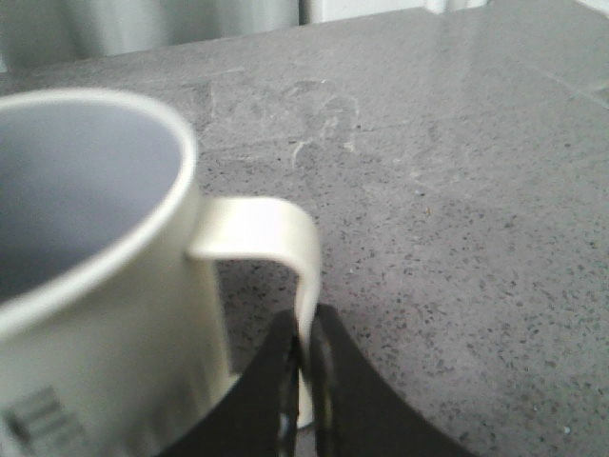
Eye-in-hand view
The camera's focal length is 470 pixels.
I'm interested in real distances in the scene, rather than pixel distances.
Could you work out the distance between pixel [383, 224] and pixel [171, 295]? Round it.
~16 centimetres

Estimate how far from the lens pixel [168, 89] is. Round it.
~36 centimetres

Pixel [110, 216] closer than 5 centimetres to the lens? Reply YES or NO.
NO

